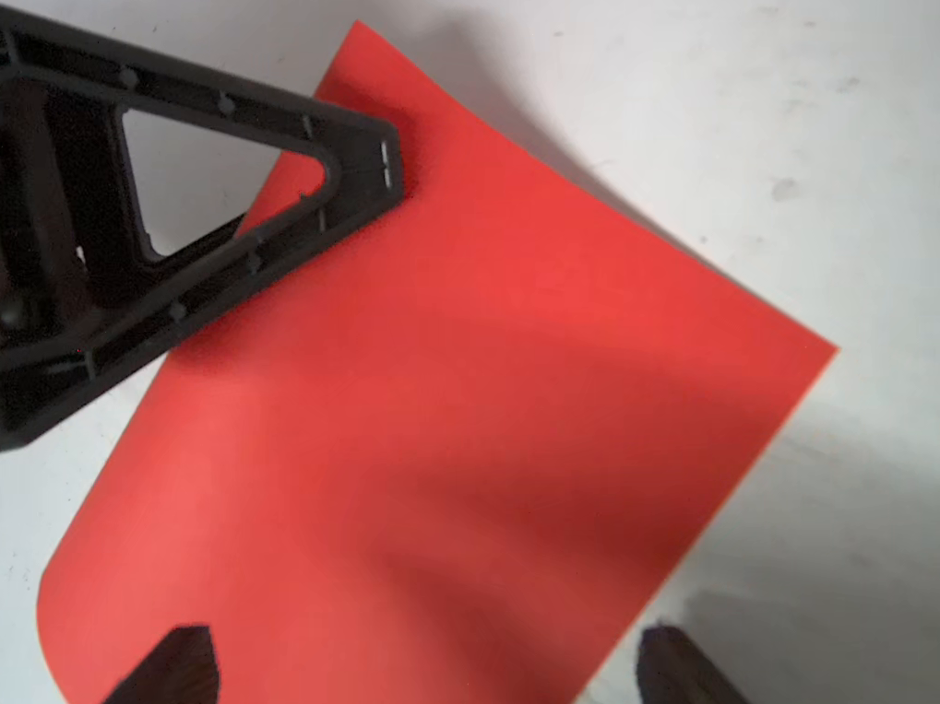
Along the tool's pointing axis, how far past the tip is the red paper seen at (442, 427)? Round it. 4 centimeters
